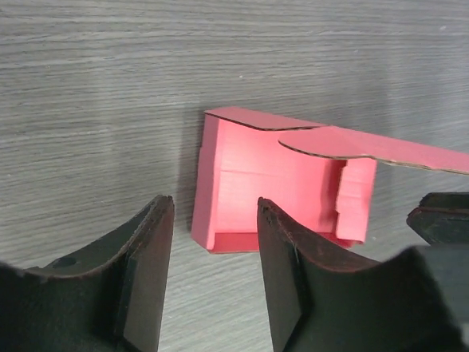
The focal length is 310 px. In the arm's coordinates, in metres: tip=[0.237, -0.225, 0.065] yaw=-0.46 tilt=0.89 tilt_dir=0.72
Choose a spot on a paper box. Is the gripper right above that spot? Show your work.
Paper box: pixel (315, 168)
Spot straight below the gripper: (179, 190)
Error right in the image ≈ 0.104 m
Error up in the image ≈ 0.013 m
Image right, in the arm's axes = (cos(yaw), sin(yaw)) = (cos(-0.46), sin(-0.46)) = (0.896, -0.444)
Image up, in the arm's axes = (-sin(yaw), cos(yaw)) = (0.444, 0.896)
Move = error right * image right + error up * image up = 0.104 * (0.896, -0.444) + 0.013 * (0.444, 0.896) = (0.099, -0.035) m
New position = tip + move = (0.237, -0.225) + (0.099, -0.035) = (0.336, -0.260) m
Distance to move = sqrt(0.099^2 + (-0.035)^2) = 0.105 m
Lined up (within 0.02 m)? 0.105 >= 0.02, so no
